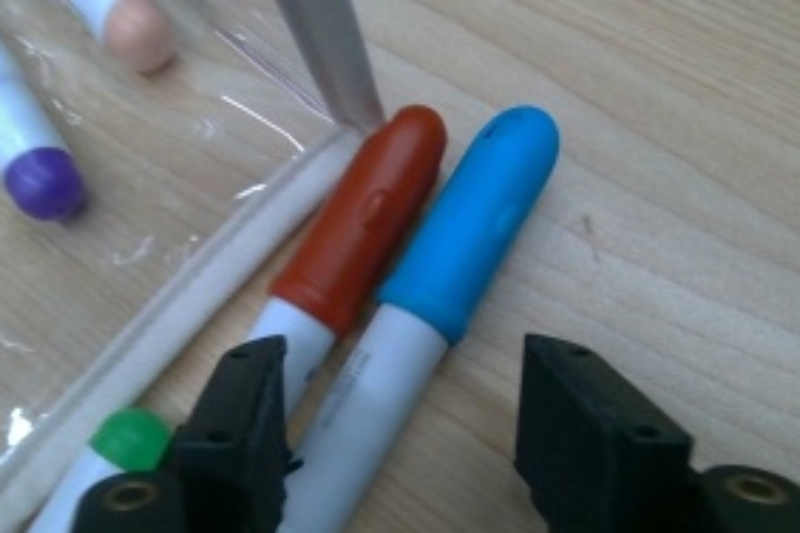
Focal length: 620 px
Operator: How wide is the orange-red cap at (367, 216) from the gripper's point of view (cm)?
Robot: It measures about 1.5cm.
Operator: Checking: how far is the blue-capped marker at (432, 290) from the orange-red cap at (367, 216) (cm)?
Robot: approx 1.9cm
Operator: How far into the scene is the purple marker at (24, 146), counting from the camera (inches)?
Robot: 4.9in.
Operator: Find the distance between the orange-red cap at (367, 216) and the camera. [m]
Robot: Roughly 0.113m from the viewpoint.
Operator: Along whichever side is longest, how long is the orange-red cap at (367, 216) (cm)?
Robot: It's 4.4cm long.
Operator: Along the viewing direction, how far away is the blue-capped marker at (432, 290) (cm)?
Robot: Somewhere near 10.7cm.
